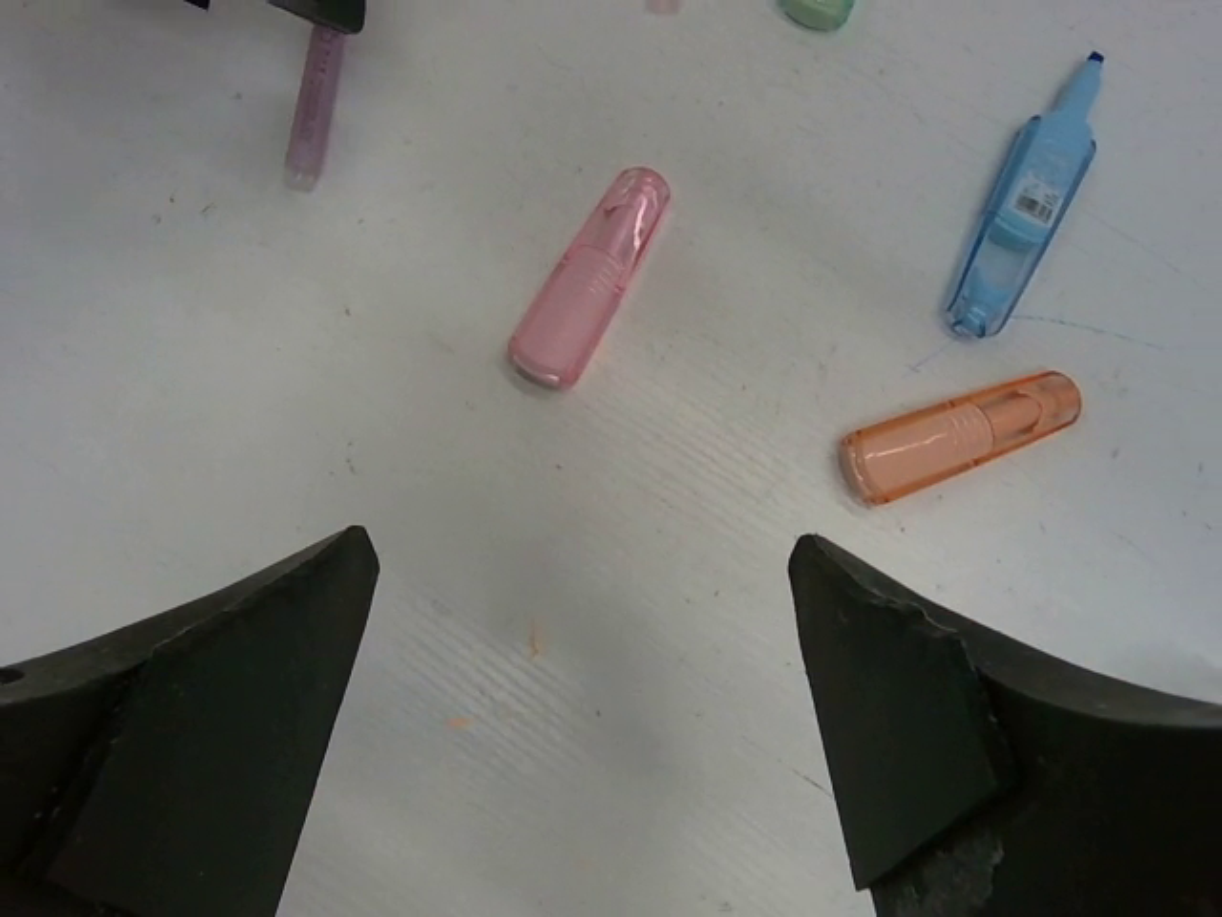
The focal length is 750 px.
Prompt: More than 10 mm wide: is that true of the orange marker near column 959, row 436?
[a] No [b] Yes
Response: b

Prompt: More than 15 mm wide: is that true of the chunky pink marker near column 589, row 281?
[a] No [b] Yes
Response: b

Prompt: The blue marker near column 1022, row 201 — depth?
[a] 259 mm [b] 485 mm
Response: a

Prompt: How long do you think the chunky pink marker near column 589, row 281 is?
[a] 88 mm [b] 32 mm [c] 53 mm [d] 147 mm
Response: a

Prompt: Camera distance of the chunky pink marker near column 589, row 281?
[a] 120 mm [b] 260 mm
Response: b

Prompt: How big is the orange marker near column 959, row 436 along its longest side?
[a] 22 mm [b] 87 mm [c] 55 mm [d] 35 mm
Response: b

